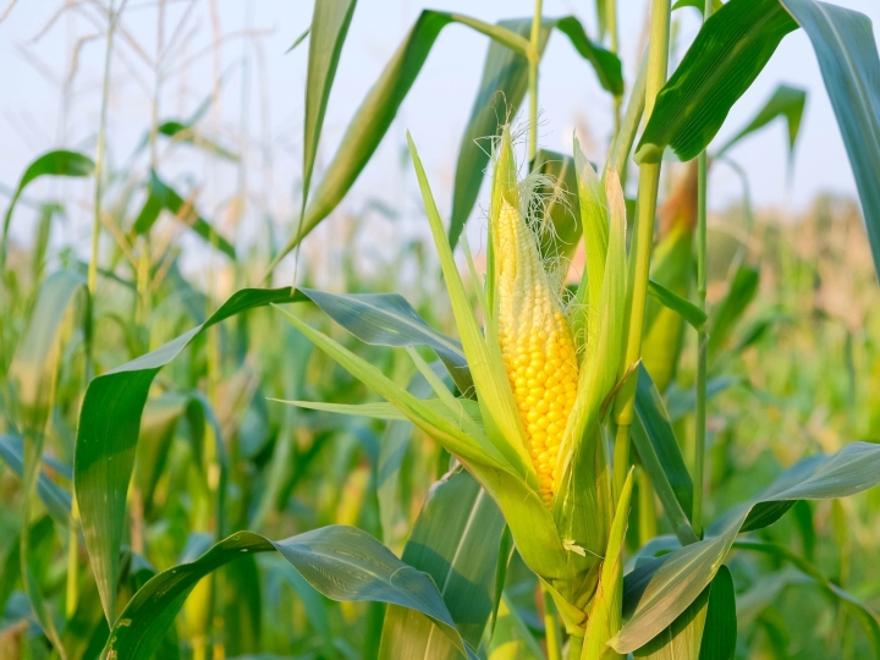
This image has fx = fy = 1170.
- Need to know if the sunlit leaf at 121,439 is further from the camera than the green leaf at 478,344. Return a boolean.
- true
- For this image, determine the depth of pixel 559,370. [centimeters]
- Approximately 56.9 centimeters.
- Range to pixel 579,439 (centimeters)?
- 54.8 centimeters from the camera.
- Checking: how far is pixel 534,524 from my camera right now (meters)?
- 0.560 meters, roughly.
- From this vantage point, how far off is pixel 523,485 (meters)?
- Its depth is about 0.551 meters.
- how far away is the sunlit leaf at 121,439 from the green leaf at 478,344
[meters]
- Best guess: 0.249 meters.
